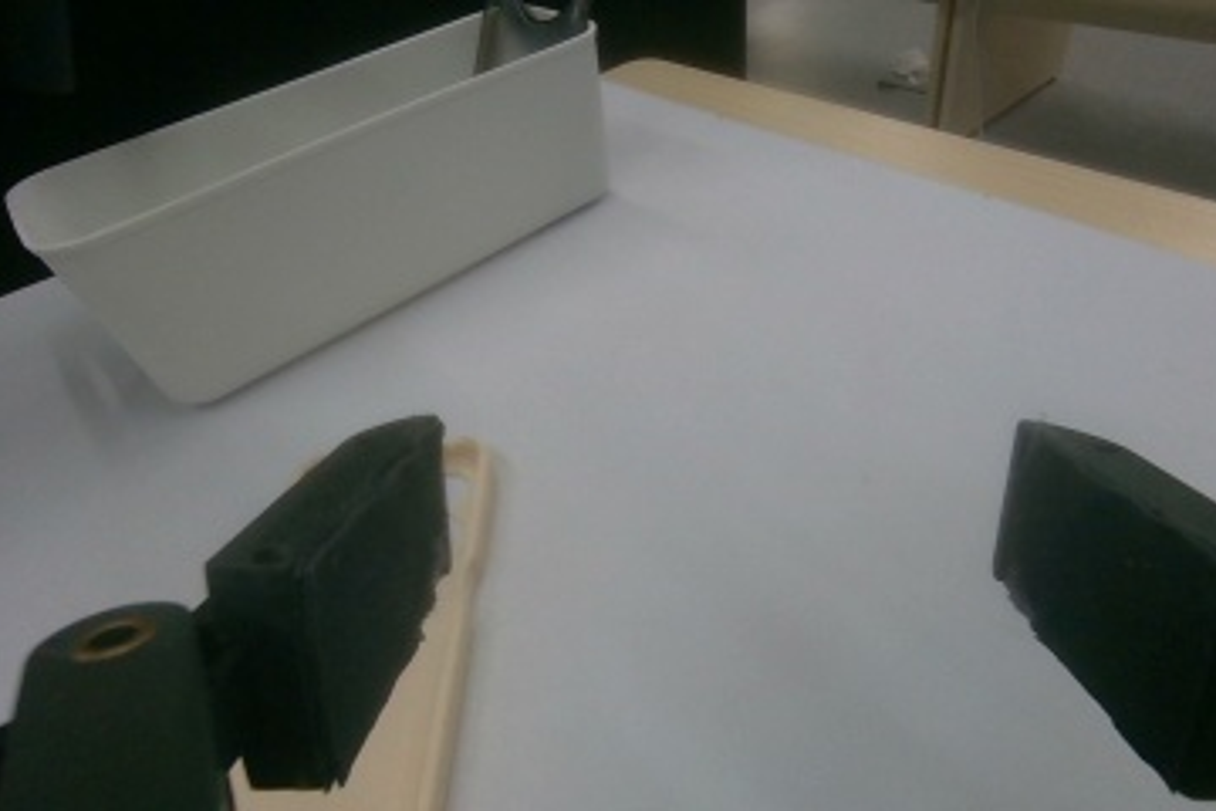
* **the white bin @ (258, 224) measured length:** 255 mm
